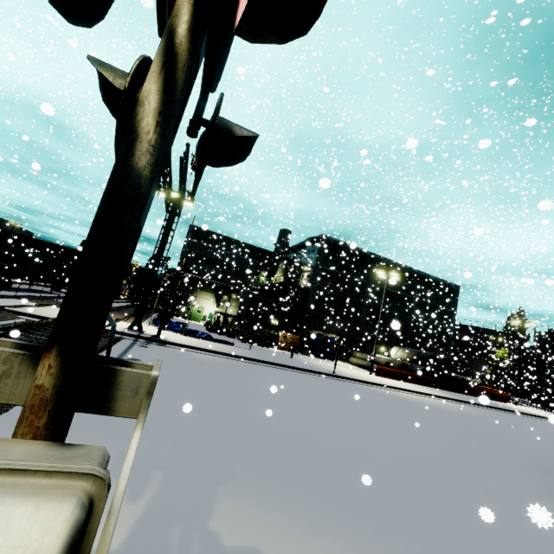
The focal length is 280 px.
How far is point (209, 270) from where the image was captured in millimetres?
46062

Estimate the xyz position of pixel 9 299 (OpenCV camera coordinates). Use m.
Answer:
(-16.17, 1.38, 16.72)

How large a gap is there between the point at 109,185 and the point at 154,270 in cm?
1739

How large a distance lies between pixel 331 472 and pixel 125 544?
3970mm

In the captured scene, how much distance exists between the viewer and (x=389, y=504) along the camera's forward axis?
4.92 m

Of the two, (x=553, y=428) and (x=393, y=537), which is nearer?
(x=393, y=537)

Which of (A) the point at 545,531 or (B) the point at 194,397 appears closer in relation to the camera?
(A) the point at 545,531

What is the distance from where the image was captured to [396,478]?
6.04 meters

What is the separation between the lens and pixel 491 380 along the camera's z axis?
1984 inches

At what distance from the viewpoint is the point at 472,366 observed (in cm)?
5700

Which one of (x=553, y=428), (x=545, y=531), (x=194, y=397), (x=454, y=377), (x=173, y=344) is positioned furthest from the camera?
(x=454, y=377)

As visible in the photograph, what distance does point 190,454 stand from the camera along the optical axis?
493cm

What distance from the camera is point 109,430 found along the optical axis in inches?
199

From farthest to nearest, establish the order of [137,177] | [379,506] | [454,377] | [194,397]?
[454,377] → [194,397] → [379,506] → [137,177]

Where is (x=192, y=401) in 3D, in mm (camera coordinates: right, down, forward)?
(-2360, 3474, 7746)

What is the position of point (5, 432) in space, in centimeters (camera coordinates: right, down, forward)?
(-418, 239, 427)

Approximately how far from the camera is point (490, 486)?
270 inches

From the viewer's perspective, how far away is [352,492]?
4.98m

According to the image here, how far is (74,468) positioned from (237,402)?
844cm

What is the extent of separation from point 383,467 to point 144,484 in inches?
208

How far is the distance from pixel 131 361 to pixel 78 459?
1.64 ft

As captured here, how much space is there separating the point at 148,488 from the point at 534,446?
57.5ft
